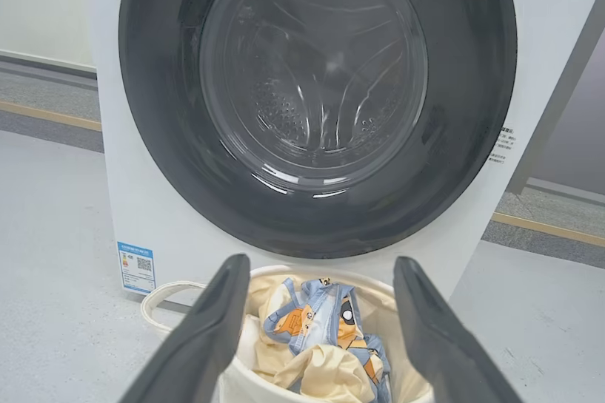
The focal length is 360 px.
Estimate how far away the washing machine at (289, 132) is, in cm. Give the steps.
Actual span ≈ 62.0 cm
Opposite edges: (103, 132), (532, 132)
Span in pixels = 532 − 103 = 429 px
Distance from the camera = focal length × actual span ÷ span in pixels = 360 × 62.0 ÷ 429 = 52.0 cm
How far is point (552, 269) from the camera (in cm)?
123.2
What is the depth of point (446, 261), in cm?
59.5
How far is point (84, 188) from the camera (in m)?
1.073
